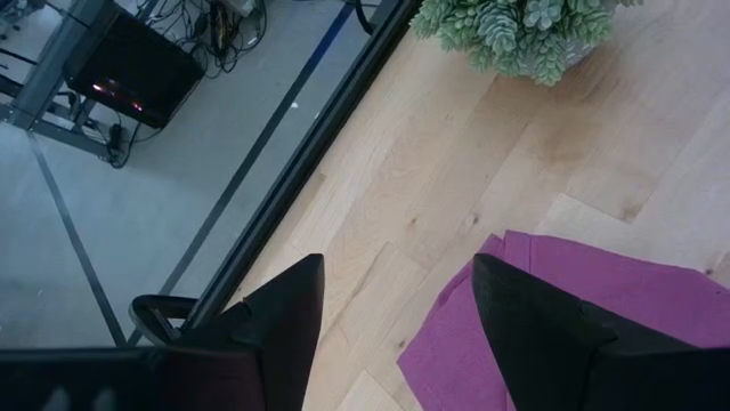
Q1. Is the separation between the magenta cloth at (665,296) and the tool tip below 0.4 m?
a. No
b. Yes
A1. b

